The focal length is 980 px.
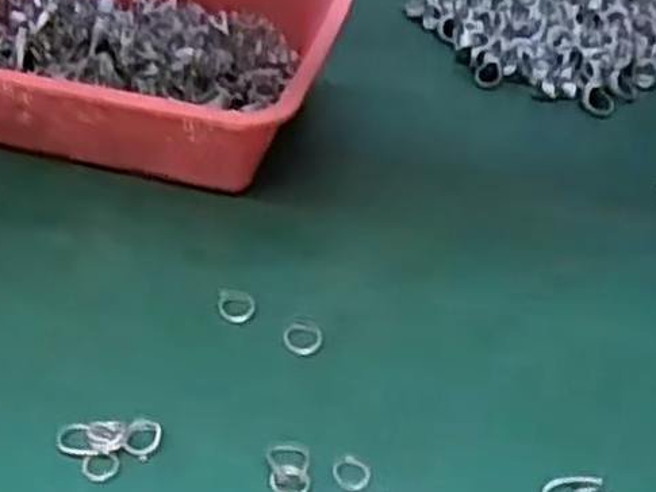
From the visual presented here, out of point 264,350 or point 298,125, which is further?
point 298,125

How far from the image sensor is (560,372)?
0.573 metres

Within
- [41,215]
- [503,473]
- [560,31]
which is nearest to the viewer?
[503,473]

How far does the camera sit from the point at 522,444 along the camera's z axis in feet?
1.725

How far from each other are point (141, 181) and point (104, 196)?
0.093 ft

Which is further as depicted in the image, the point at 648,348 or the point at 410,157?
the point at 410,157

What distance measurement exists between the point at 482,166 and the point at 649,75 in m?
0.227

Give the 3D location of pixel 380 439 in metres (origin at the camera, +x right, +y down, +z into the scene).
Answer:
(0.028, 0.102, 0.515)

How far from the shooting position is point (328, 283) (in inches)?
23.59

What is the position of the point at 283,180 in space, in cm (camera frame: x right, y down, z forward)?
(-3.0, -4.4, 66.5)

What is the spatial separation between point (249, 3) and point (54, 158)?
0.208 m

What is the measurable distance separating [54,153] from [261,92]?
154 millimetres

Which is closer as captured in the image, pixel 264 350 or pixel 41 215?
pixel 264 350

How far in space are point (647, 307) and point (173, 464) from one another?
1.036 ft

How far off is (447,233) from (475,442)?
0.159 metres

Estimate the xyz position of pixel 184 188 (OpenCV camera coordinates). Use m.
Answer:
(-0.095, -0.038, 0.651)

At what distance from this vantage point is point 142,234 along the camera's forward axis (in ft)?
2.014

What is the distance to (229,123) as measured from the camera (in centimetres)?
64.3

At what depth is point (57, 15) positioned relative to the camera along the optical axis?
28.24 inches

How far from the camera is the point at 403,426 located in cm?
52.7

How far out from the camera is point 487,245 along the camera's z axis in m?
0.638

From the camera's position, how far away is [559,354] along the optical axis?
584mm

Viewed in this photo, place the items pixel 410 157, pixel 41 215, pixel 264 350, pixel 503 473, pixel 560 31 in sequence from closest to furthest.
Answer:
1. pixel 503 473
2. pixel 264 350
3. pixel 41 215
4. pixel 410 157
5. pixel 560 31
